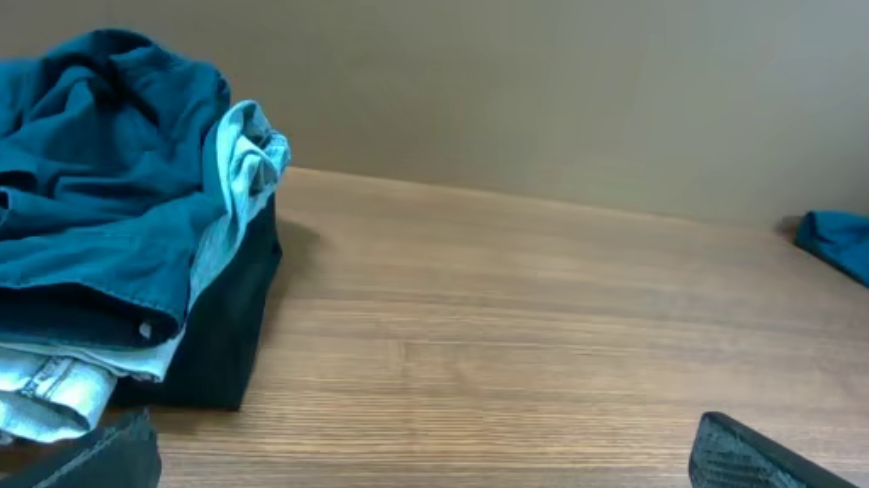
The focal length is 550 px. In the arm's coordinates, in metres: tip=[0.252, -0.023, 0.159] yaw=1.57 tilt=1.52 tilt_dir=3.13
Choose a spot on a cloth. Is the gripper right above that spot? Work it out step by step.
Cloth: pixel (51, 211)
Going straight down, the gripper lands: below the image
Offset right in the image ≈ -0.170 m
Offset up in the image ≈ 0.172 m
Image right, in the arm's axes = (cos(yaw), sin(yaw)) = (cos(1.57), sin(1.57)) = (0.001, 1.000)
Image up, in the arm's axes = (-sin(yaw), cos(yaw)) = (-1.000, 0.001)
Move = offset right · image right + offset up · image up = -0.170 · (0.001, 1.000) + 0.172 · (-1.000, 0.001) = (-0.172, -0.170) m
New position = tip + move = (0.252, -0.023) + (-0.172, -0.170) = (0.080, -0.193) m
Distance to move = √((-0.172)² + (-0.170)²) = 0.242 m
Lined up (within 0.02 m)? 0.242 ≥ 0.02, so no
